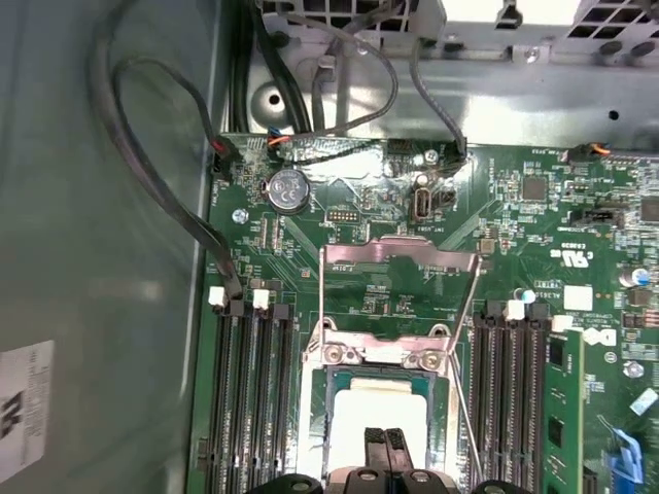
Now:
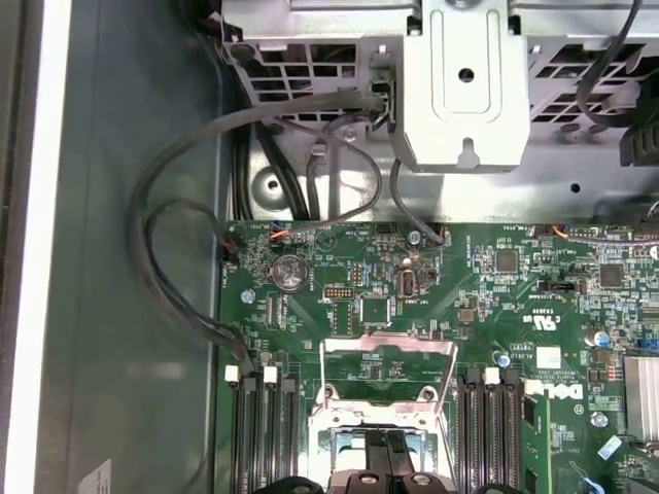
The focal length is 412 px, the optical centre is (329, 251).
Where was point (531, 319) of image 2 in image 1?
[560, 254]
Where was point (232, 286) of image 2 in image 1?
[222, 204]
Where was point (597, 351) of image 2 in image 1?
[635, 292]
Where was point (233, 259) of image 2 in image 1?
[225, 174]
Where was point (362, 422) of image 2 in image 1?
[364, 360]
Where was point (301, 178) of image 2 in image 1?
[306, 95]
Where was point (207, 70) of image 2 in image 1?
out of view
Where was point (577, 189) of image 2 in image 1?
[615, 117]
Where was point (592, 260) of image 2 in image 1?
[632, 191]
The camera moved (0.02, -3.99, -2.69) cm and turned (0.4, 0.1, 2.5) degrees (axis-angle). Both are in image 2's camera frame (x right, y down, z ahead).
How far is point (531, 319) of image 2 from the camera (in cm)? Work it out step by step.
Same point in image 1: (560, 254)
Lens distortion: small
With the camera's turn undone = (560, 254) rotated by (-0.4, -0.1, -2.5) degrees = (559, 247)
Disparity in y = 247 - 319 = -72 px
Pixels from centre = 247 - 251 = -4 px
Depth = (focal length * move down - pixels from centre * move ahead) / disparity = (412 * (-3.99) - (-4) * (-2.69)) / (-72) = (-1643.88 - 10.76) / (-72) = -1654.64 / (-72) = 23.0 cm
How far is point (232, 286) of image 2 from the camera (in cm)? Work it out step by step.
Same point in image 1: (222, 204)
Lens distortion: small
With the camera's turn undone = (222, 204) rotated by (-0.4, -0.1, -2.5) degrees = (219, 212)
Disparity in y = 212 - 286 = -74 px
Pixels from centre = 212 - 251 = -39 px
Depth = (focal length * move down - pixels from centre * move ahead) / disparity = (412 * (-3.99) - (-39) * (-2.69)) / (-74) = (-1643.88 - 104.91) / (-74) = -1748.79 / (-74) = 23.6 cm
